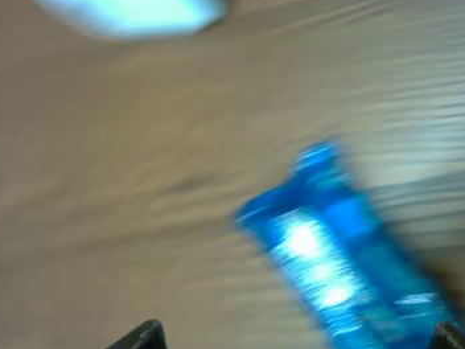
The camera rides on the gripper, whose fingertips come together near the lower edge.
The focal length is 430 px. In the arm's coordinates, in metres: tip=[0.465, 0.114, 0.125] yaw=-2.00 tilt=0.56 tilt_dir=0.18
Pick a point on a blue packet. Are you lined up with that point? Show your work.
Blue packet: at (375, 303)
Where the gripper would land: (375, 266)
Error right in the picture: about 0.001 m
Error up in the picture: about -0.016 m
Picture right, in the arm's axes = (cos(yaw), sin(yaw)) = (cos(-2.00), sin(-2.00)) = (-0.416, -0.909)
Picture up, in the arm's axes = (-sin(yaw), cos(yaw)) = (0.909, -0.416)
Move = error right * picture right + error up * picture up = 0.001 * (-0.416, -0.909) + (-0.016) * (0.909, -0.416) = (-0.015, 0.006) m
New position = tip + move = (0.465, 0.114) + (-0.015, 0.006) = (0.450, 0.120) m
Distance to move = sqrt((-0.015)^2 + 0.006^2) = 0.016 m
Lined up (within 0.02 m)? 0.016 < 0.02, so yes
